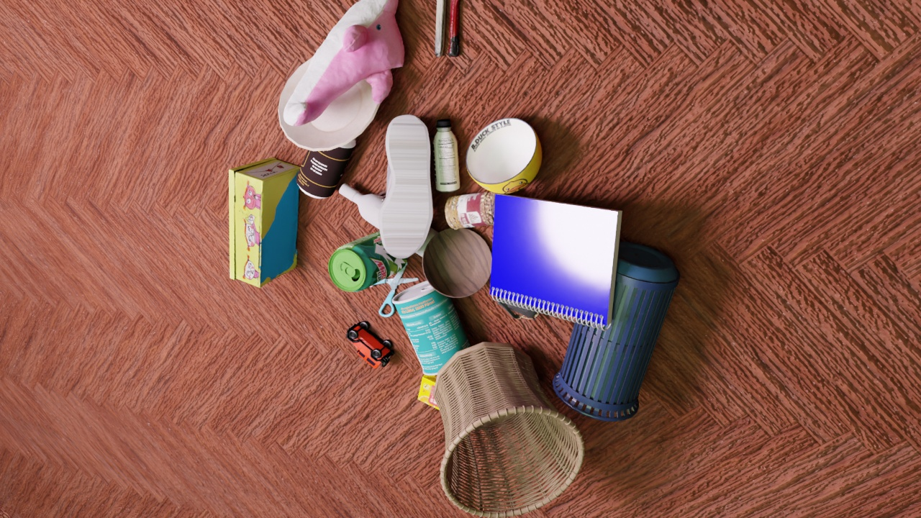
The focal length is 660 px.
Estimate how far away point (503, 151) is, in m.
0.98
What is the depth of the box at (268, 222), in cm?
124.6
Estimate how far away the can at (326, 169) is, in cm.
116.8
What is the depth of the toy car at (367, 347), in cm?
128.7
